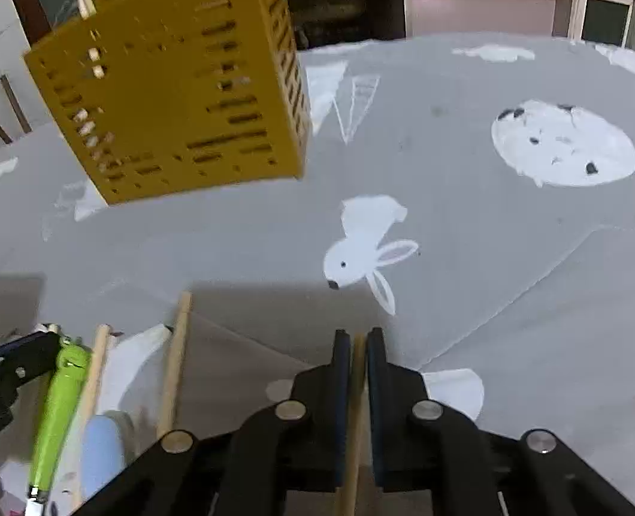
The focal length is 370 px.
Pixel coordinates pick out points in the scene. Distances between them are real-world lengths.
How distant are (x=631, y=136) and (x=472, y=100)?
127 mm

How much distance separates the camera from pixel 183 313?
16.3 centimetres

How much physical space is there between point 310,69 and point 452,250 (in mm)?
210

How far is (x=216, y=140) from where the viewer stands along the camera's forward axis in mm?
194

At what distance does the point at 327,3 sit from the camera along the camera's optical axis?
81.2 cm

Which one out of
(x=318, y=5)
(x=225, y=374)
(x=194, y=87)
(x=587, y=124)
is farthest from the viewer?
(x=318, y=5)

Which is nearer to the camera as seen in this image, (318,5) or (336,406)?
(336,406)

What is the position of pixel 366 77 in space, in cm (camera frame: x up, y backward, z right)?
(14.1, -26.3, 3.6)

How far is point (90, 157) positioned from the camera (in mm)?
203

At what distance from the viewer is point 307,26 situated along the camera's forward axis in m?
0.867

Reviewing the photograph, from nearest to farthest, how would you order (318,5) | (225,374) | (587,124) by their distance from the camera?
(225,374) → (587,124) → (318,5)

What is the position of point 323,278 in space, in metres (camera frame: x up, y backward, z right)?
(-0.009, -0.163, 0.002)

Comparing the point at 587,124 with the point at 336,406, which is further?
the point at 587,124

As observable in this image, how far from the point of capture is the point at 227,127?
187 mm

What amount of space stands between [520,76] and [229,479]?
317 millimetres

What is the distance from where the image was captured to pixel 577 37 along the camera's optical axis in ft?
2.677

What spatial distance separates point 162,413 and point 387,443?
0.348ft

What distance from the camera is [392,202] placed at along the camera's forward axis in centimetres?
18.2

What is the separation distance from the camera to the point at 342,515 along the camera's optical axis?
9.5cm

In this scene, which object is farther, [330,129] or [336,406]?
[330,129]

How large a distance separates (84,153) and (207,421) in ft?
0.599

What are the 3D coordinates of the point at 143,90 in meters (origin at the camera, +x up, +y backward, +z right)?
(0.087, -0.167, -0.095)

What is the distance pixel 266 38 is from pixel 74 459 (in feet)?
0.705
